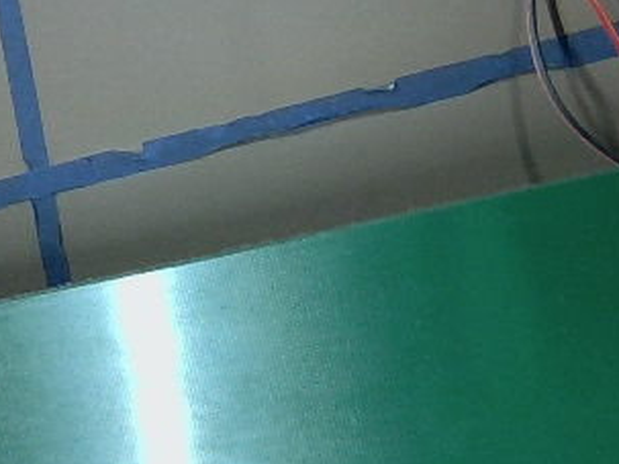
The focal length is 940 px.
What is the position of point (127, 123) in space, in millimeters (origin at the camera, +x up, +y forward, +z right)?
(37, 326, -62)

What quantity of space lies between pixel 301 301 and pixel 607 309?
0.07 meters

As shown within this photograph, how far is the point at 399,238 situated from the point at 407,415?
43 mm

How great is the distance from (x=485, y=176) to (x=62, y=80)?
15.1 cm

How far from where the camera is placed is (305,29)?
305mm

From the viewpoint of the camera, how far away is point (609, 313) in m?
0.21

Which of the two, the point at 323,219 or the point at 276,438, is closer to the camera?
the point at 276,438

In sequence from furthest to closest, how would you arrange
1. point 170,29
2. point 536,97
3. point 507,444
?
point 170,29 → point 536,97 → point 507,444

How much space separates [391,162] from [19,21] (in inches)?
5.68

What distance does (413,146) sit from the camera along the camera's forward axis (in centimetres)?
29.5

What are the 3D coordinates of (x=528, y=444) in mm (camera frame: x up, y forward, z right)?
(-50, 219, 51)

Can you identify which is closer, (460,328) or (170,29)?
(460,328)

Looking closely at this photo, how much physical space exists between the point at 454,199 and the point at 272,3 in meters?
0.09

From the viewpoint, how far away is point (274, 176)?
310 mm

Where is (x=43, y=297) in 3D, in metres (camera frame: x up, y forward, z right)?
(-0.018, 0.256, -0.071)

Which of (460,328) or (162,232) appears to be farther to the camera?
(162,232)

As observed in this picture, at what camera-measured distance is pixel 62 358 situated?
255 millimetres

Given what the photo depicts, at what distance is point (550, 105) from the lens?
0.925ft

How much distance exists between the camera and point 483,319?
22.0 cm

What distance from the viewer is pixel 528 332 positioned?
21.7 centimetres

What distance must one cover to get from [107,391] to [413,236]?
3.65 inches

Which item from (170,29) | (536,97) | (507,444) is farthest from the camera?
(170,29)

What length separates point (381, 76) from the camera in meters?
0.30
